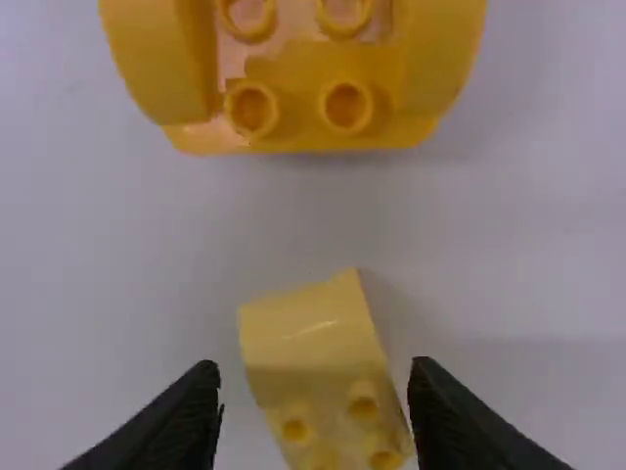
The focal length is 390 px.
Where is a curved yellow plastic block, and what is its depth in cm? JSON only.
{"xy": [314, 356], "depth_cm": 8.2}
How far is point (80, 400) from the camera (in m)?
0.113
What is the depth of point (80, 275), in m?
0.100
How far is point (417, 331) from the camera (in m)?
0.105
